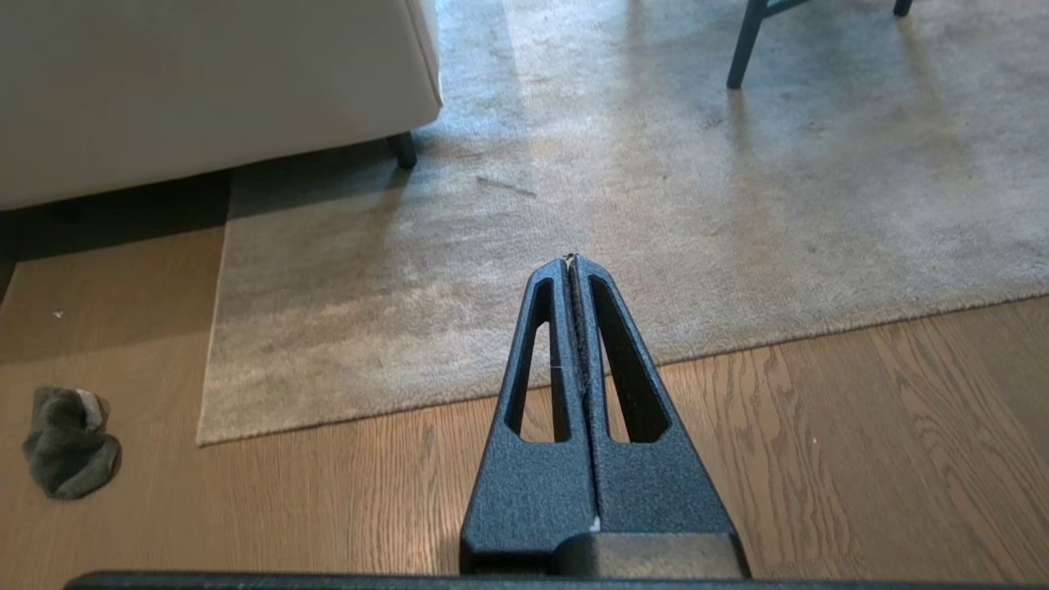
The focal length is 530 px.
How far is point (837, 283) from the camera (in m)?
0.778
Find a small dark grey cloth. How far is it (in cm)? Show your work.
Location: (70, 443)
Opposite edges: (61, 500), (84, 390)
Span in the image = √((84 - 61)² + (500 - 390)²) = 112 px
Physical span ≈ 15.4 cm
Depth = focal length × physical span / span in the image = 530 × 15.4 / 112 = 72.9 cm
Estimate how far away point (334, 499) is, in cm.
72.1
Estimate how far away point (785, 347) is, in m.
0.745
